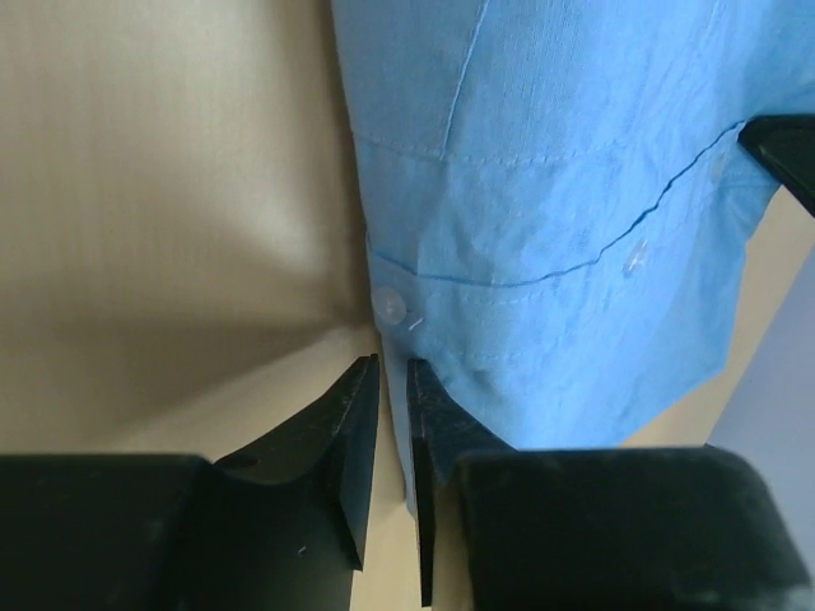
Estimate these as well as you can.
Question: What's the remaining forward stroke to the light blue thin cloth shirt located at (564, 197), in centimeters? Tell me briefly.
Answer: The light blue thin cloth shirt located at (564, 197): 3.1 cm.

Question: Does the extended centerline of the gripper come within 4.1 cm of the light blue thin cloth shirt located at (564, 197)? (Y/N)
Answer: N.

